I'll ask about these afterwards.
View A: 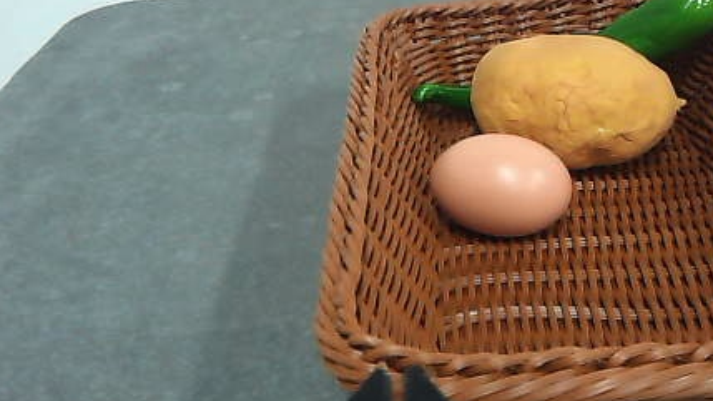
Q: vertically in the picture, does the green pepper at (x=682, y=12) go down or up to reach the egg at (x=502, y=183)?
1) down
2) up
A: 1) down
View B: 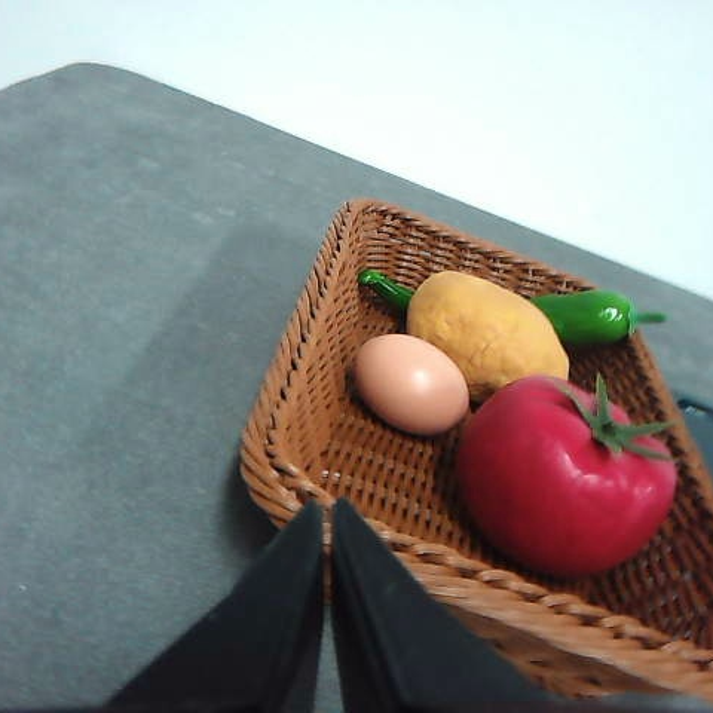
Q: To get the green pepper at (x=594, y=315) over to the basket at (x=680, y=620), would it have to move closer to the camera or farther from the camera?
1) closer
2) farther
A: 1) closer
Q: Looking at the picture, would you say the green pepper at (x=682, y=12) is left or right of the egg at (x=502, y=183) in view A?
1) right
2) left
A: 1) right
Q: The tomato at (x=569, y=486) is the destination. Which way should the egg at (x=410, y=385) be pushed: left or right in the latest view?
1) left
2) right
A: 2) right
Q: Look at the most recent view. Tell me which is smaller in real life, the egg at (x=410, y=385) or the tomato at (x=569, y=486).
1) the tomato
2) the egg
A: 2) the egg
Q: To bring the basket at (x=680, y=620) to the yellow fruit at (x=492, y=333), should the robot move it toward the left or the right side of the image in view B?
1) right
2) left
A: 2) left
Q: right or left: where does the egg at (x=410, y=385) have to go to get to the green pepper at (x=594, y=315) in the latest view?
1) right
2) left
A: 1) right
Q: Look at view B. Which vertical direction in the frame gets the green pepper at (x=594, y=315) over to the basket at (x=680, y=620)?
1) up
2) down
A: 2) down
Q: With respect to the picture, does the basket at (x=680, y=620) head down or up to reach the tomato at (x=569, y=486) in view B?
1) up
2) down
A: 1) up
